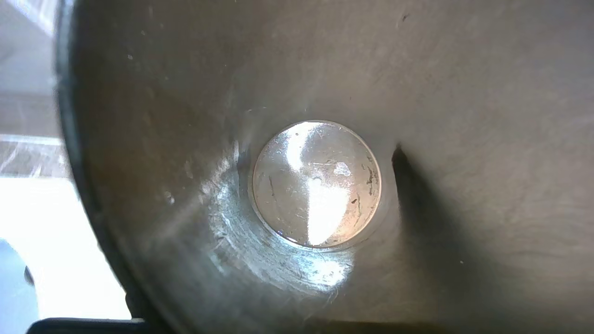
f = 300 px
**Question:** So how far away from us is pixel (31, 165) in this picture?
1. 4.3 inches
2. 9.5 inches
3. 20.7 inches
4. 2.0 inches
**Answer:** 3

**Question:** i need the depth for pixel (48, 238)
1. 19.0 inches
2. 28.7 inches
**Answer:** 1

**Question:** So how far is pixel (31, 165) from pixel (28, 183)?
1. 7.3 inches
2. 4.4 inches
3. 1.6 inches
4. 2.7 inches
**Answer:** 3

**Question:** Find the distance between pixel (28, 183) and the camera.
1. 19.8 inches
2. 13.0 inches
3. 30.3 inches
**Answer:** 1

